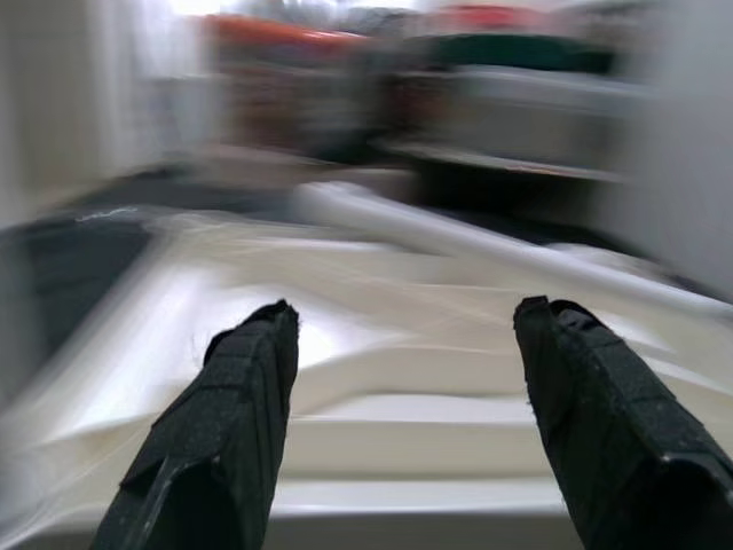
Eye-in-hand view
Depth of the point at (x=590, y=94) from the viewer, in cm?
About 82.9 cm from the camera.
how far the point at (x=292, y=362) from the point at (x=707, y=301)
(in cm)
I'd say 34.7 cm.
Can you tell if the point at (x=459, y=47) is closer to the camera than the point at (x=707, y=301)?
No.
